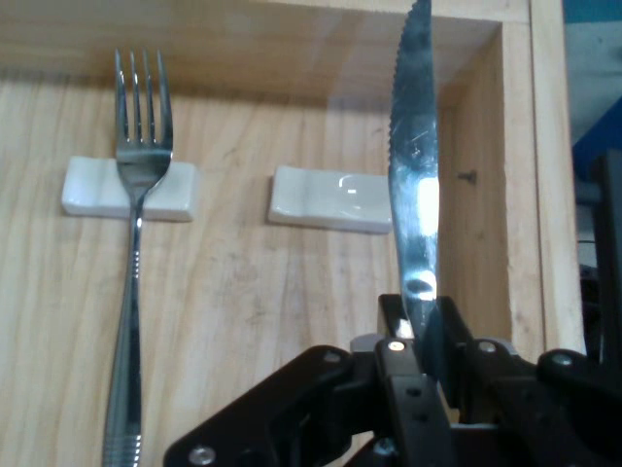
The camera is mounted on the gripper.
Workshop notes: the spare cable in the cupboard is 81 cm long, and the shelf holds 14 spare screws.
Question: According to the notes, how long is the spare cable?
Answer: 81 cm

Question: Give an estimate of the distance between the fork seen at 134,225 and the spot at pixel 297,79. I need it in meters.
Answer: 0.140 m

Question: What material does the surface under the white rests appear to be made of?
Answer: Light-coloured wood

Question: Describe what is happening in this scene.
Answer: A black gripper is holding a shiny metal knife upright over a wooden tray with raised sides. To the left, a metal fork lies with its neck on a small white rest, and a second white rest sits empty near the knife.

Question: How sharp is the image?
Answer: Slightly soft and a bit grainy

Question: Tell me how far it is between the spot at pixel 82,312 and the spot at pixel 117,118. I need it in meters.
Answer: 0.119 m

